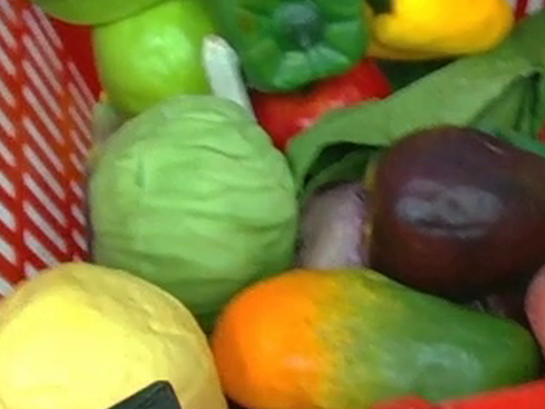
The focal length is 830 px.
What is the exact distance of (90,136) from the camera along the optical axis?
42.6 centimetres

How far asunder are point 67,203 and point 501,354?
0.224 meters

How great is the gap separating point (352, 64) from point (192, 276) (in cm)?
13.8

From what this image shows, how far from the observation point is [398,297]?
297 millimetres

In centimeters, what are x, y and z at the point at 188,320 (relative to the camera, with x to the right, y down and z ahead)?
(-2.6, 3.8, 27.7)

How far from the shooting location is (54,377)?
245 millimetres

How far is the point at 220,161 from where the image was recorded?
0.328 metres

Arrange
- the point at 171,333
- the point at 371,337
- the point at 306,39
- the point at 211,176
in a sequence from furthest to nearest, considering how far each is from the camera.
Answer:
the point at 306,39
the point at 211,176
the point at 371,337
the point at 171,333

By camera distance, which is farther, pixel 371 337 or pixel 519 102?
pixel 519 102

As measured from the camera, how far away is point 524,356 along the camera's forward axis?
29.5cm

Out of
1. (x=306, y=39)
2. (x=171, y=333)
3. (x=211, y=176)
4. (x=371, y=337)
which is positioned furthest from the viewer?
(x=306, y=39)

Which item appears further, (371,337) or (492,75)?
(492,75)

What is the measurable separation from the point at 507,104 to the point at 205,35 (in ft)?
0.491

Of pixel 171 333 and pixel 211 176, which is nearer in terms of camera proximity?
pixel 171 333

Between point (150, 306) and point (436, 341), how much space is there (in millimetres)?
98

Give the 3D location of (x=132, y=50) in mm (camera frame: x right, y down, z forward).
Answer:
(-63, -71, 417)

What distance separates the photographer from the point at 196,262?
0.322m

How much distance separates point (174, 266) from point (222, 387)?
59mm

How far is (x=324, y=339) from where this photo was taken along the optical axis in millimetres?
285

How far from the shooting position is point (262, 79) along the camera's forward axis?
396 millimetres

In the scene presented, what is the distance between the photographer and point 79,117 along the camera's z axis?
1.516 ft

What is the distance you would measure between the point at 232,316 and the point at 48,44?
0.677ft

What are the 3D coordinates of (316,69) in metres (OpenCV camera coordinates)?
(0.022, -0.062, 0.397)
